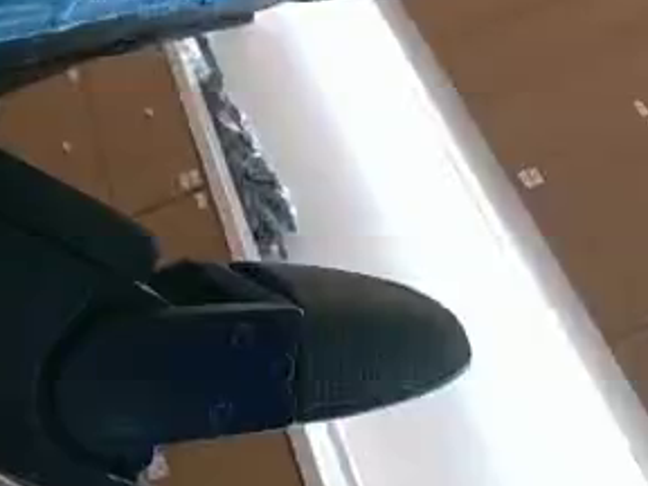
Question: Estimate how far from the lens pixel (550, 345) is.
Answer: Approx. 204.3 cm

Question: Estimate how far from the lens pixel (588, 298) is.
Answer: Approx. 188.5 cm

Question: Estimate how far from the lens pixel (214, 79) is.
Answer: Approx. 274.2 cm

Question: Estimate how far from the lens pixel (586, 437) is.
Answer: Approx. 191.9 cm

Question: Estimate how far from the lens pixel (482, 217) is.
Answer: Approx. 223.0 cm

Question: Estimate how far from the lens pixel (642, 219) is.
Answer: Approx. 193.6 cm

